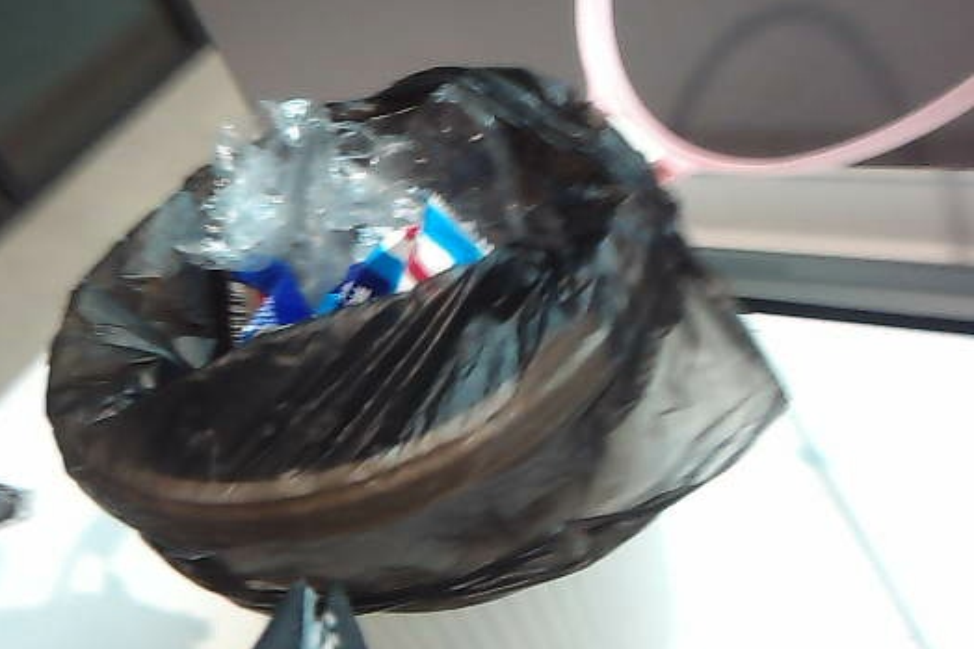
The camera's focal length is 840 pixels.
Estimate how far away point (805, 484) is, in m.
0.478
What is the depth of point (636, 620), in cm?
45.1
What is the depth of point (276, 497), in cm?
25.3
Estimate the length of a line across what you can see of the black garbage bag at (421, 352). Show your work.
True span ≈ 21.5 cm
Opposite edges: (119, 516), (675, 215)
Span in pixels = sqrt((675 - 119)^2 + (516 - 215)^2) = 632 px
